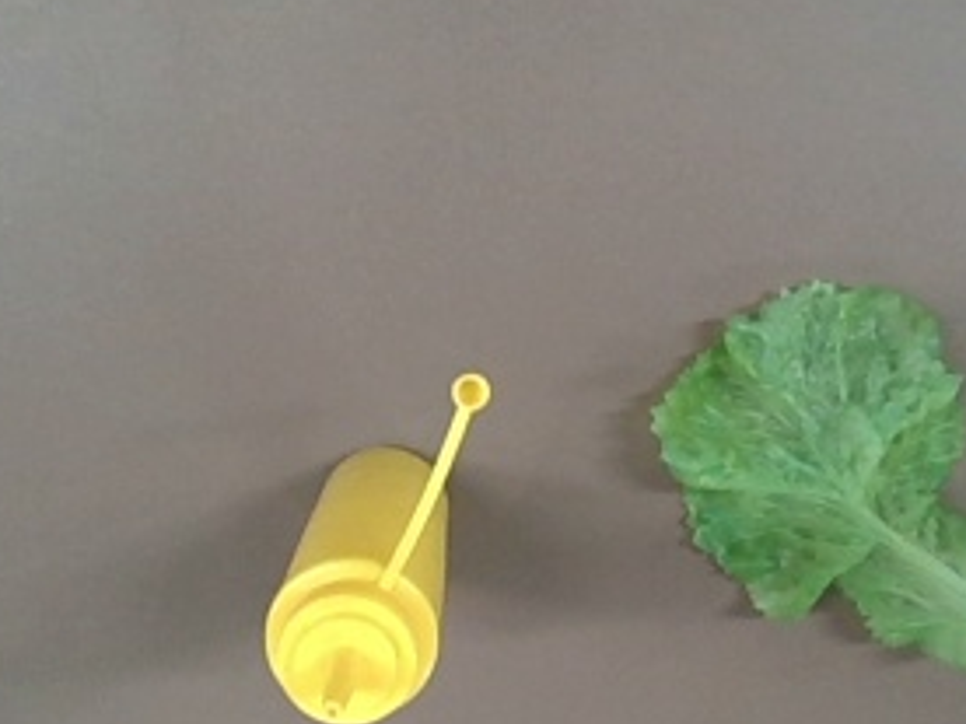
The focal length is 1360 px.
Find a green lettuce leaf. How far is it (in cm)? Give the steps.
Position in the image: (813, 431)
Opposite edges: (763, 308), (908, 646)
Size in pixels = sqrt((908 - 763)^2 + (646 - 308)^2) = 368 px
True size: about 13.7 cm
Depth = focal length * true size / size in pixels = 1360 * 13.7 / 368 = 50.6 cm
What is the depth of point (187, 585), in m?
0.51
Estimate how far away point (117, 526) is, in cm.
50.6
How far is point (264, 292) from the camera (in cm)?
49.0
